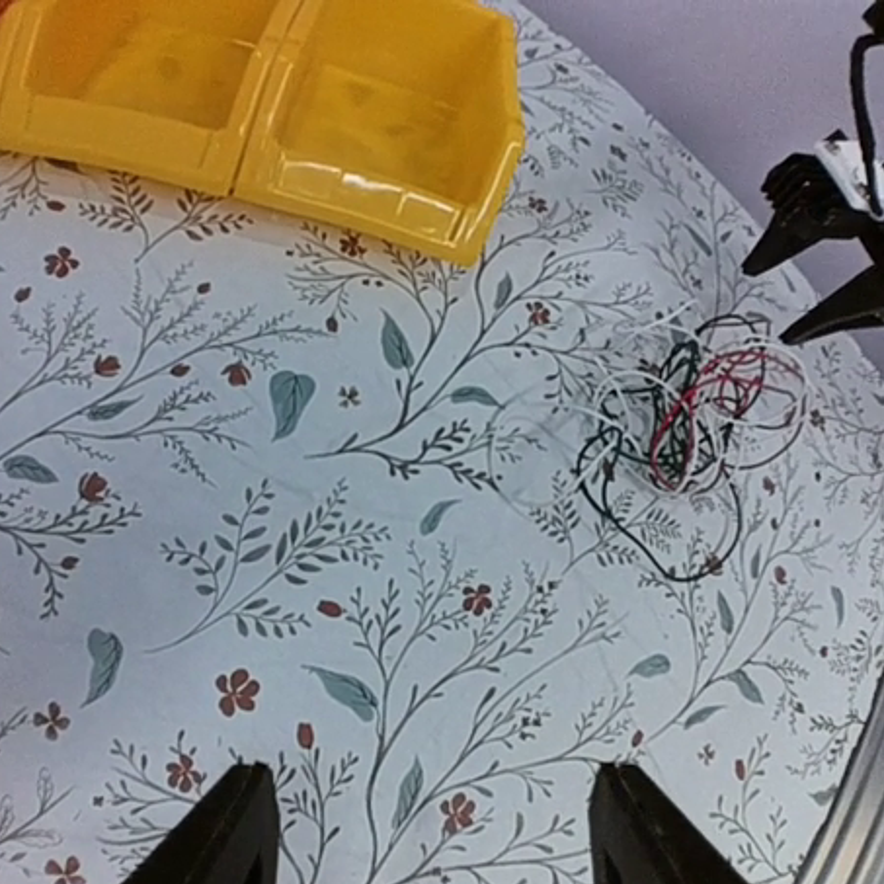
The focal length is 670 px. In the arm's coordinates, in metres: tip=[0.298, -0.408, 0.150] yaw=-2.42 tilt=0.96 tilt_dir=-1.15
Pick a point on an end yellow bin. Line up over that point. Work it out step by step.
End yellow bin: pixel (389, 131)
Spot straight below the gripper: (275, 768)
Offset right in the picture ≈ 0.028 m
Offset up in the picture ≈ 0.342 m
Picture right, in the arm's axes = (cos(yaw), sin(yaw)) = (cos(-2.42), sin(-2.42)) = (-0.751, -0.661)
Picture up, in the arm's axes = (-sin(yaw), cos(yaw)) = (0.661, -0.751)
Move = offset right * picture right + offset up * picture up = 0.028 * (-0.751, -0.661) + 0.342 * (0.661, -0.751) = (0.205, -0.275) m
New position = tip + move = (0.298, -0.408) + (0.205, -0.275) = (0.503, -0.683) m
Distance to move = sqrt(0.205^2 + (-0.275)^2) = 0.343 m
Lined up to begin with (within 0.02 m)? 0.343 >= 0.02, so no
